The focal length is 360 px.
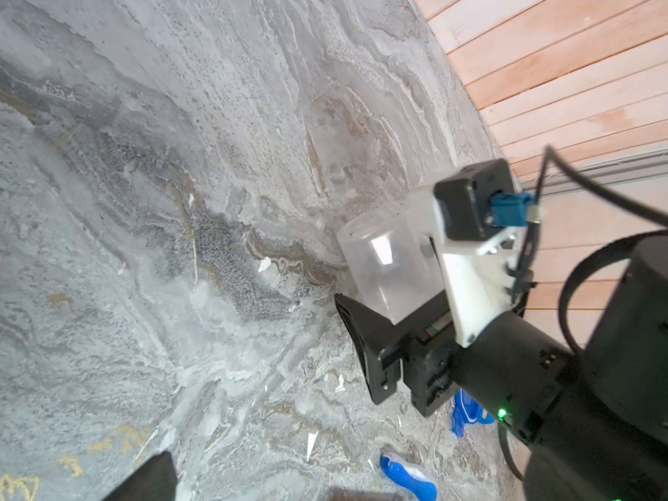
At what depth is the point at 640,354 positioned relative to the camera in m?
0.130

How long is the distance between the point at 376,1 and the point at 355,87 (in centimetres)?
11.1

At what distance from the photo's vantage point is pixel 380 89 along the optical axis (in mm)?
376

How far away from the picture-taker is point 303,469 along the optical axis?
10.15 inches

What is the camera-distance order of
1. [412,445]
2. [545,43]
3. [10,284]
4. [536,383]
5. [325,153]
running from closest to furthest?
[10,284]
[536,383]
[325,153]
[412,445]
[545,43]

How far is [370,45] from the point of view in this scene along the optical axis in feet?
1.208

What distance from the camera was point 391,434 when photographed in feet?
1.110

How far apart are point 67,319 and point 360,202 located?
0.233 metres

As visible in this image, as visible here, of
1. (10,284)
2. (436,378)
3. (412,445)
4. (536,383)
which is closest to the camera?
(10,284)

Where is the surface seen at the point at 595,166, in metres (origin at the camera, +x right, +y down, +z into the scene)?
(0.545, -0.163, 0.725)

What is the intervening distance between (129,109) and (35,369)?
12.6 cm

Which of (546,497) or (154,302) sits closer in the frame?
(546,497)

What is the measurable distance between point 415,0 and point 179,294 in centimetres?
47.1

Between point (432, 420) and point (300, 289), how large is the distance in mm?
245

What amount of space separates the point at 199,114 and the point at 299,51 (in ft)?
0.373

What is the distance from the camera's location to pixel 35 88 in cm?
16.7

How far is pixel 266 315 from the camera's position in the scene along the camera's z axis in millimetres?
246

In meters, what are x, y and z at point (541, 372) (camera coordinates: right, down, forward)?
(0.108, 0.060, 0.179)

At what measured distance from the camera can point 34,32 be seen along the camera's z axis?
170mm

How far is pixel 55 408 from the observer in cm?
16.0

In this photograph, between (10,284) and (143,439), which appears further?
(143,439)

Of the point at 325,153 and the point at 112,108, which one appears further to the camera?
the point at 325,153

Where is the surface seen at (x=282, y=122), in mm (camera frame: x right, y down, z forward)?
(-38, -89, 272)
